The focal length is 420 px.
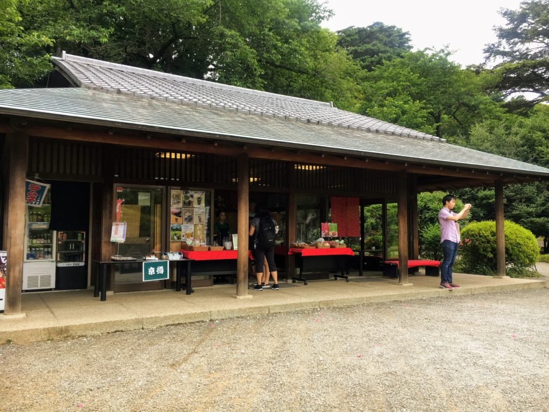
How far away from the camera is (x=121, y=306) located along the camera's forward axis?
650cm

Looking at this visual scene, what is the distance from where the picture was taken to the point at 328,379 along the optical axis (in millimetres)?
3869

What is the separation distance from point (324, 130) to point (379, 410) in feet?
22.9

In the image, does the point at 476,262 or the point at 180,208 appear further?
the point at 476,262

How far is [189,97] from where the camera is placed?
941cm

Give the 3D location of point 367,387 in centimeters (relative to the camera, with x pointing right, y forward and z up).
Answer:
(82, 371, -160)

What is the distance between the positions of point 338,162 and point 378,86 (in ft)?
64.8

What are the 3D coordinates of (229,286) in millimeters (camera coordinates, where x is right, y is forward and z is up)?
(-937, 8797, -1689)

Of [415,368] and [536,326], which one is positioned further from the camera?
[536,326]

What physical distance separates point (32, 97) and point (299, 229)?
6.34m

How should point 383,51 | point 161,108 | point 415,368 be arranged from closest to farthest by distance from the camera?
point 415,368 → point 161,108 → point 383,51

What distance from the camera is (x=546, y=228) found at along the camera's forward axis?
18.9 metres

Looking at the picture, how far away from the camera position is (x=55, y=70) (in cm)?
1085

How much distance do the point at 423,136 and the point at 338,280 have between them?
512 centimetres

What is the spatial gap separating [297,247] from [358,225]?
241cm

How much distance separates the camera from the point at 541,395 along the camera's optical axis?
3559mm

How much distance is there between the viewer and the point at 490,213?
20.3 m

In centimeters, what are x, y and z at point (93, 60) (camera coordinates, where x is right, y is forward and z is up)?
(-494, 1148, 396)

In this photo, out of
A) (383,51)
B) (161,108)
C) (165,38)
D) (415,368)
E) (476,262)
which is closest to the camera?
(415,368)

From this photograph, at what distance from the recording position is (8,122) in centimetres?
537

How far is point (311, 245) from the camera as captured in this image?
9.74 meters

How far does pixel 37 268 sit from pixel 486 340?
758 cm
